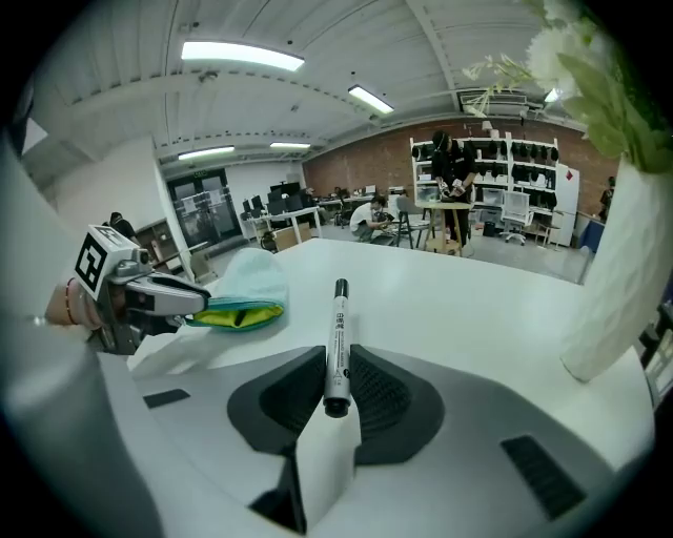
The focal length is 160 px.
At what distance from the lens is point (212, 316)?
0.19 meters

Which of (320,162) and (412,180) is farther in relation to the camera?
(320,162)

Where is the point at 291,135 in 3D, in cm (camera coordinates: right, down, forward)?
(-127.2, -373.6, 358.3)

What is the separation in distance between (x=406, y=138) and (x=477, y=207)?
2473 mm

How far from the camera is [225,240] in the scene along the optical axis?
14.700ft

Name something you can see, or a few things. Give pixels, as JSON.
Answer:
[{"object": "pen", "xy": [337, 335]}]

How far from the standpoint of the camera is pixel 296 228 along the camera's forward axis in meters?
2.64

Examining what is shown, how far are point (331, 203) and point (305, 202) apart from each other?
2.35 meters

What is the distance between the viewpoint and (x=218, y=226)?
4.26m

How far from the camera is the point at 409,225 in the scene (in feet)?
5.79

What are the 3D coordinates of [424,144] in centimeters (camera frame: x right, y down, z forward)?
(183.8, -263.1, 261.1)

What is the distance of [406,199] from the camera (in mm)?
1988

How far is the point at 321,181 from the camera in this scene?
18.130 ft

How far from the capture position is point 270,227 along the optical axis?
3.43m

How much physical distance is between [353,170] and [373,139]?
1132 millimetres

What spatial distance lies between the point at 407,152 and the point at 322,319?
477.0cm

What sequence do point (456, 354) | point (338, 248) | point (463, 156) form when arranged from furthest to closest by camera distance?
point (463, 156)
point (338, 248)
point (456, 354)

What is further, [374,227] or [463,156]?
[374,227]
